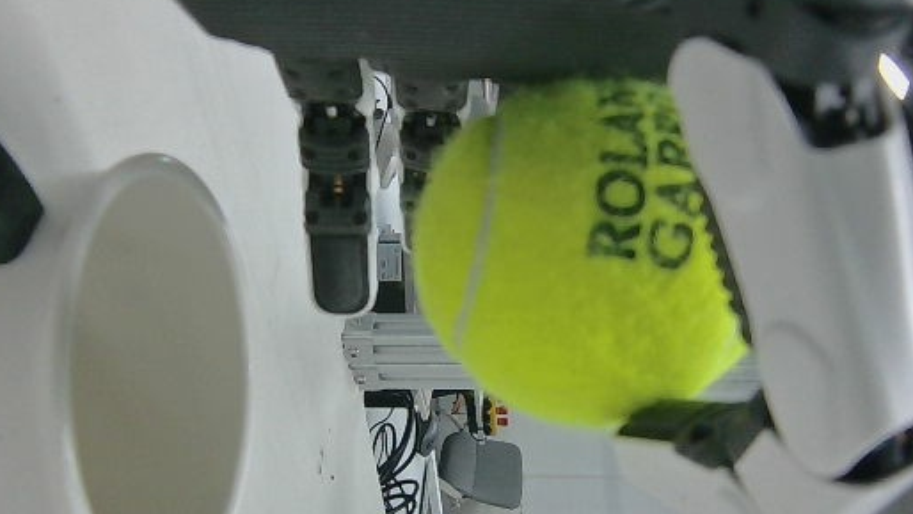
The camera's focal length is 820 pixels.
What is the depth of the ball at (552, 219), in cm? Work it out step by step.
Actual size ≈ 5.0 cm
Opposite edges: (515, 92), (614, 427)
Apparent size = sqrt((614 - 515)^2 + (427 - 92)^2) = 349 px
Depth = focal length * actual size / apparent size = 820 * 5.0 / 349 = 11.7 cm
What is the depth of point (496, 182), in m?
0.113
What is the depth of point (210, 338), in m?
0.229
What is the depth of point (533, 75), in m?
0.107
